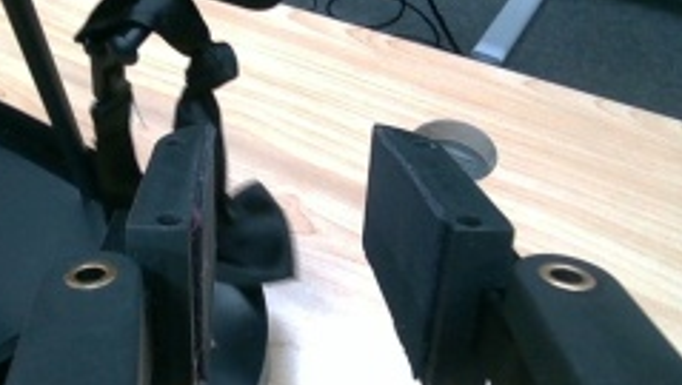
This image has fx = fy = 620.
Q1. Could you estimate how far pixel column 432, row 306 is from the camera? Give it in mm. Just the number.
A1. 83

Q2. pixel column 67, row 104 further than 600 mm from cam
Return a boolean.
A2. false

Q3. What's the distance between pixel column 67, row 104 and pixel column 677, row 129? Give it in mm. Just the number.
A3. 345

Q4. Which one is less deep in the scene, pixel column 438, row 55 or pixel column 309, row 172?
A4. pixel column 309, row 172

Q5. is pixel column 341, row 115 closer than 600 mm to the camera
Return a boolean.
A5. true

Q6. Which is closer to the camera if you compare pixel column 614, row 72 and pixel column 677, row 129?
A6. pixel column 677, row 129

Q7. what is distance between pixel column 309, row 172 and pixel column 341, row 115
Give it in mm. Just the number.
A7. 51

